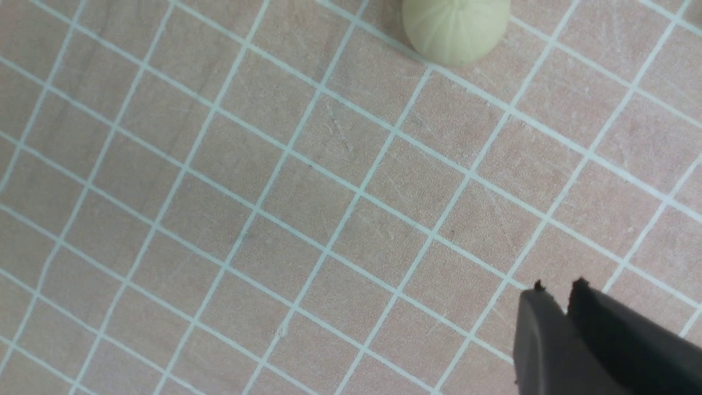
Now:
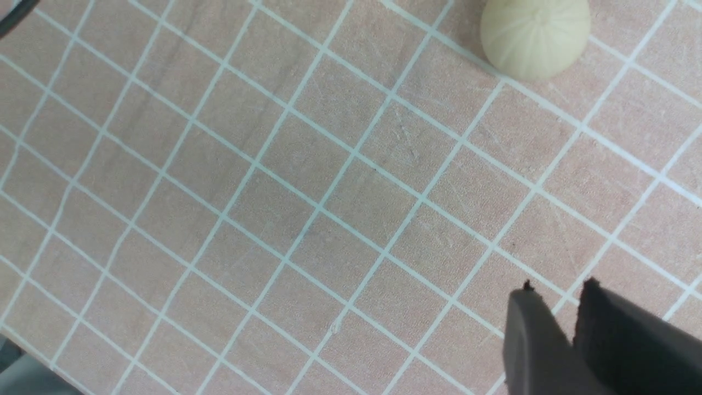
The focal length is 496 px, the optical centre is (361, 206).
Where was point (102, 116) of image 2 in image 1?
[19, 129]
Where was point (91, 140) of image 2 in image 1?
[9, 155]
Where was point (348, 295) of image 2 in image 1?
[293, 297]
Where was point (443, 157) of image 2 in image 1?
[377, 149]
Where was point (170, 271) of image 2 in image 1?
[105, 287]
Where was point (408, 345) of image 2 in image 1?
[358, 342]
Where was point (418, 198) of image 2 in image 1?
[356, 192]
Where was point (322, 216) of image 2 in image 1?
[260, 218]
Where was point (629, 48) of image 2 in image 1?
[551, 27]
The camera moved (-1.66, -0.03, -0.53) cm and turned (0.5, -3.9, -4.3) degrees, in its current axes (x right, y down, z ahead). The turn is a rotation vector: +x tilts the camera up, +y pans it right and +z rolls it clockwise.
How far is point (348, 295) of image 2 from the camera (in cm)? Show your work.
Same point in image 1: (293, 297)
Lens distortion: small
Corrected for the turn = (293, 297) rotated by (-0.5, 3.9, 4.3) degrees = (320, 297)
Shift in x = 320 - 348 = -28 px
Pixels from centre = 320 - 361 = -41 px
Depth = (focal length * move right - pixels from centre * move ahead) / shift = (496 * (-1.66) - (-41) * (-0.53)) / (-28) = (-823.36 - 21.73) / (-28) = -845.09 / (-28) = 30.2 cm
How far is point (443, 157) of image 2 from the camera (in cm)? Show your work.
Same point in image 1: (377, 149)
Lens distortion: small
Corrected for the turn = (377, 149) rotated by (-0.5, 3.9, 4.3) degrees = (415, 156)
Shift in x = 415 - 443 = -28 px
Pixels from centre = 415 - 361 = 54 px
Depth = (focal length * move right - pixels from centre * move ahead) / shift = (496 * (-1.66) - 54 * (-0.53)) / (-28) = (-823.36 - (-28.62)) / (-28) = -794.74 / (-28) = 28.4 cm
